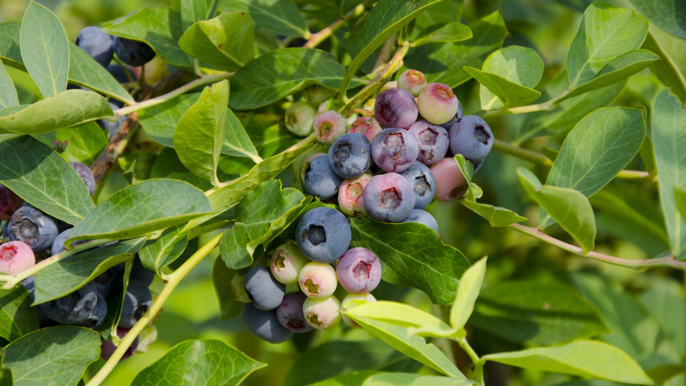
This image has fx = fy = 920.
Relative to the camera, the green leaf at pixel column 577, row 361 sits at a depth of 9.8in.
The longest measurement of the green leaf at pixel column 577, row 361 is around 1.8in.
